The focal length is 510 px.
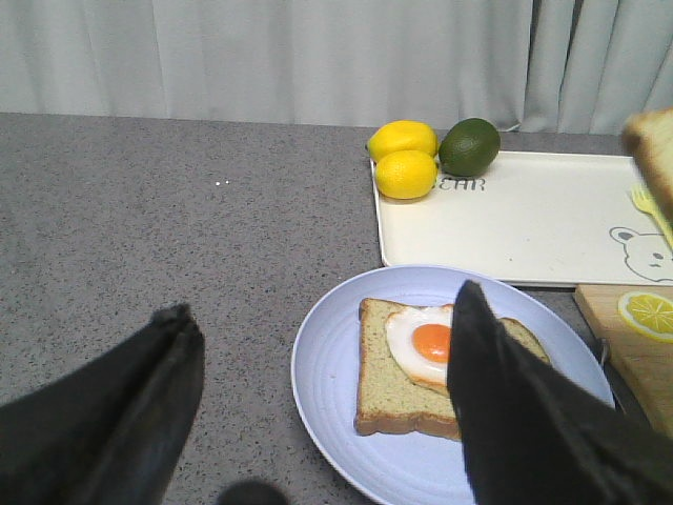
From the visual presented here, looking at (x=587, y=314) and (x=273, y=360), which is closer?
(x=273, y=360)

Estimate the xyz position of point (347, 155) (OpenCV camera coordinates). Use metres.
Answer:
(0.014, -0.101, 0.702)

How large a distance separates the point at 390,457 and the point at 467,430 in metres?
0.264

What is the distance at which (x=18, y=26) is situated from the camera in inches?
26.87

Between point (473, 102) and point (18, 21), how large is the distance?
2.071ft

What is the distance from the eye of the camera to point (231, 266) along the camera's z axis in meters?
0.500

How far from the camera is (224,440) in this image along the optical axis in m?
0.351

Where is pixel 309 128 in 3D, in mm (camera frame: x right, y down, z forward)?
(-41, -149, 765)

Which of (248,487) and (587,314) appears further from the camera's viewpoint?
(587,314)

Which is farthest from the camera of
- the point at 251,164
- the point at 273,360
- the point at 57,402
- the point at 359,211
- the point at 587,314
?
the point at 251,164

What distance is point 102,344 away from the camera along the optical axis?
16.33 inches

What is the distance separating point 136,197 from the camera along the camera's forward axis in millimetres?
593

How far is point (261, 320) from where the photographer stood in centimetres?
44.3

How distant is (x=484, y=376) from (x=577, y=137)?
2.561 feet

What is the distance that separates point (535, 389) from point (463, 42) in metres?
0.704

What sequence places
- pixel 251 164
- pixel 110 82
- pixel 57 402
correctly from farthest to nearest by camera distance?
pixel 110 82 → pixel 251 164 → pixel 57 402

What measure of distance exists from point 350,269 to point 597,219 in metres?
0.301

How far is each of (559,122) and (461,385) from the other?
77.1 centimetres

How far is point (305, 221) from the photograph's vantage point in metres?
0.568

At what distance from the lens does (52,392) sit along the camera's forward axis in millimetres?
79

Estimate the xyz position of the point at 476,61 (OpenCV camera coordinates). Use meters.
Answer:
(0.196, -0.235, 0.727)

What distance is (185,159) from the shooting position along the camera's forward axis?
2.202 ft

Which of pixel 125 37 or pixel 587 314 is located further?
pixel 125 37
